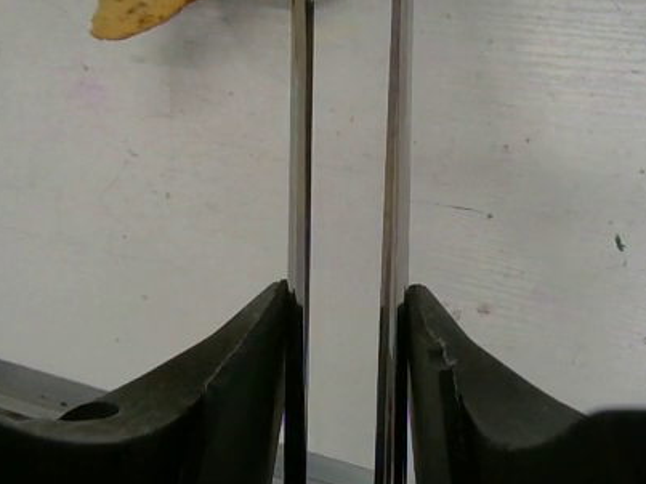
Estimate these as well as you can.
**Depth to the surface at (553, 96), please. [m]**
0.284 m

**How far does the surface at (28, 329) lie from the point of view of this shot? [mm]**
435 mm

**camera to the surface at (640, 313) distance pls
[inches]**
11.3 in

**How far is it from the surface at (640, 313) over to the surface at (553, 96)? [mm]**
111 mm

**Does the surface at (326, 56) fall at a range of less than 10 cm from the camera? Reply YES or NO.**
NO

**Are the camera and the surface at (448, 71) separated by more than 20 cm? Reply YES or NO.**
YES

